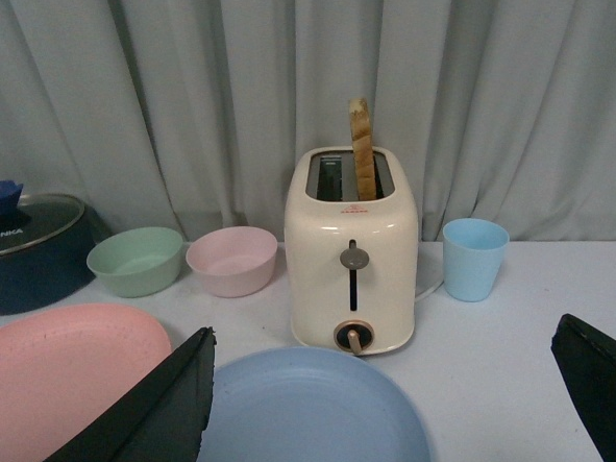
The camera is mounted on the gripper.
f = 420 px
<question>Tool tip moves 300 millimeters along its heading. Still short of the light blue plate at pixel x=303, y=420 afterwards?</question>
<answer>nope</answer>
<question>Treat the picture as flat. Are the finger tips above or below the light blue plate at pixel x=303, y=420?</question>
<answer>above</answer>
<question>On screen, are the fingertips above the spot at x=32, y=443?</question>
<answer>yep</answer>
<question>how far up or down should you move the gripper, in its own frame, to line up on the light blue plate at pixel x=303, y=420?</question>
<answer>down by 255 millimeters</answer>
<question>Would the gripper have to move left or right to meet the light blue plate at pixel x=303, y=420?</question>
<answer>left</answer>
